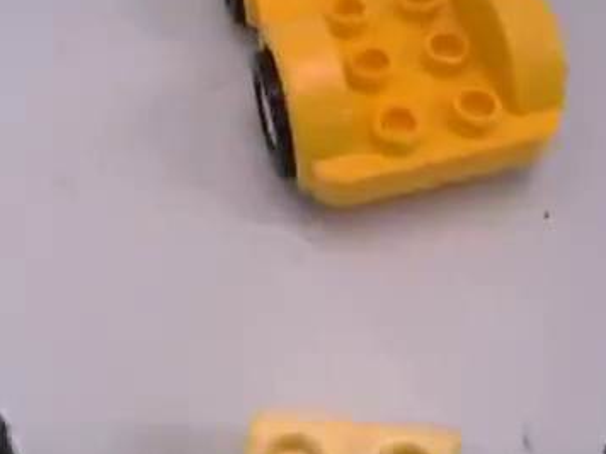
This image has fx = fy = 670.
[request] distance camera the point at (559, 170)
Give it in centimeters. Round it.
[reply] 15 cm
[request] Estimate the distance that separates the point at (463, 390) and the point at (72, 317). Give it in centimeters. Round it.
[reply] 8 cm
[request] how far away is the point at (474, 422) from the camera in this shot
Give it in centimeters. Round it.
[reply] 12 cm
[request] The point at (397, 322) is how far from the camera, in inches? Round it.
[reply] 5 in
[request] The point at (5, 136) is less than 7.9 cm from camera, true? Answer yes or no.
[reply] no
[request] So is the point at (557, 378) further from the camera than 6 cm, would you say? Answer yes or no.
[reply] yes
